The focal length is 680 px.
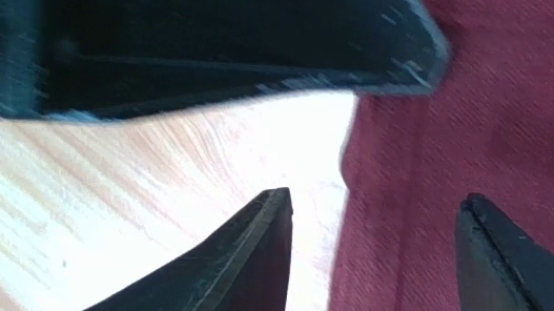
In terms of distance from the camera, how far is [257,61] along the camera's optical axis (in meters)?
0.126

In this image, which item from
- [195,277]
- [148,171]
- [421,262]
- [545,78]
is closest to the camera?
[195,277]

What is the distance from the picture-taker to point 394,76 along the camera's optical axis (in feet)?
0.447

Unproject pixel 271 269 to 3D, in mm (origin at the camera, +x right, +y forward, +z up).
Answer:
(-1, 129, -21)

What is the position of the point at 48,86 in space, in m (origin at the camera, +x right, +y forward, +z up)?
(-0.034, 0.108, 0.011)

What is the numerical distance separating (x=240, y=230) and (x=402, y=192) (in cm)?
7.8

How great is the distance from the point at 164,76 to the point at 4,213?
0.208 meters

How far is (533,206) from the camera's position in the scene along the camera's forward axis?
0.177 metres

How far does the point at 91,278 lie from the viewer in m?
0.282

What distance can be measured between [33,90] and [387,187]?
0.368 feet

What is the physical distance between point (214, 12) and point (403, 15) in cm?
3.6

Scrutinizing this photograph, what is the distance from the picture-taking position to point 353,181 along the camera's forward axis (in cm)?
19.8

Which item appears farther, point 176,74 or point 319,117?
point 319,117

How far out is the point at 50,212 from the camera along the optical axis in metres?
0.287

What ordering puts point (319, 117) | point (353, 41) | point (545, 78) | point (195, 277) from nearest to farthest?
1. point (195, 277)
2. point (353, 41)
3. point (545, 78)
4. point (319, 117)

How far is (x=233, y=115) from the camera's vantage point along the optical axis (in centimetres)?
23.3

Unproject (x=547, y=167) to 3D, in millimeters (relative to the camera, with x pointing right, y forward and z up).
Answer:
(72, 173, -3)

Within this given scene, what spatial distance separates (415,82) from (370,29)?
0.018 m

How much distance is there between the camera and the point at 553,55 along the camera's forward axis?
0.163 m

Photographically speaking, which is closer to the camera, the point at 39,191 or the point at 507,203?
the point at 507,203

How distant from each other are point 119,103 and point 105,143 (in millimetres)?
157

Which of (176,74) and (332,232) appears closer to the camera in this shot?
(176,74)

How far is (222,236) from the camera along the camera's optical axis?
121mm
